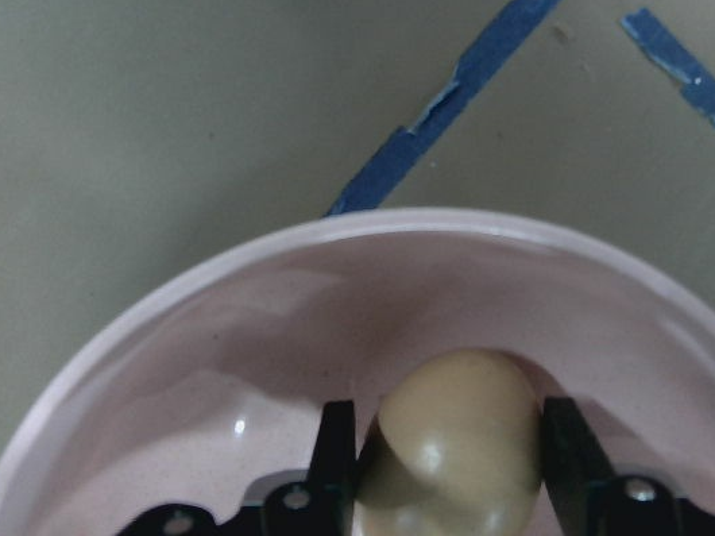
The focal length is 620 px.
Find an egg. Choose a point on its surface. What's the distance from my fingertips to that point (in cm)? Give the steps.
Where the fingertips would meet: at (447, 438), depth ≈ 16.0 cm
Egg: at (451, 451), depth ≈ 13.8 cm
Ahead = object depth - fingertip depth = 13.8 - 16.0 = -2.2 cm
Right of the fingertips ≈ -0.1 cm
Down from the fingertips ≈ -0.5 cm
Distance = sqrt(ahead^2 + right^2 + down^2) = sqrt((-2.2)^2 + (-0.1)^2 + (-0.5)^2) = 2.3 cm
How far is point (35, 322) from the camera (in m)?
0.163
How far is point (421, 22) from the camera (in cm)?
16.5
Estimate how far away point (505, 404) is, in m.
0.144
